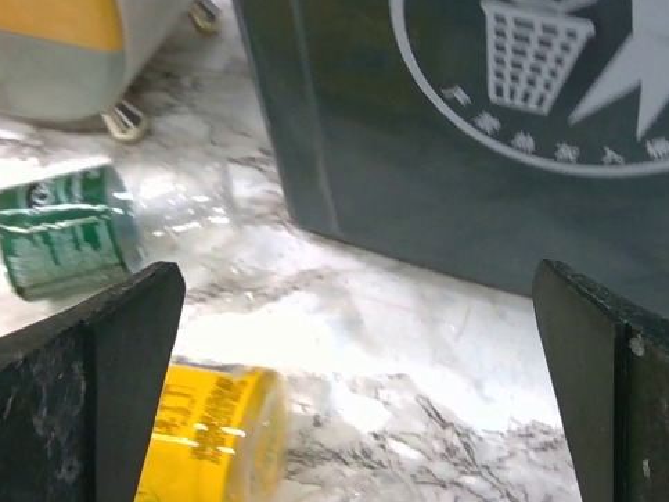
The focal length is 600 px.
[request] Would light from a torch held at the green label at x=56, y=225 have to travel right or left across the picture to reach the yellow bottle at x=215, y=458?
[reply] right
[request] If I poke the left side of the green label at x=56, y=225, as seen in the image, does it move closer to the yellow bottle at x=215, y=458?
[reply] yes
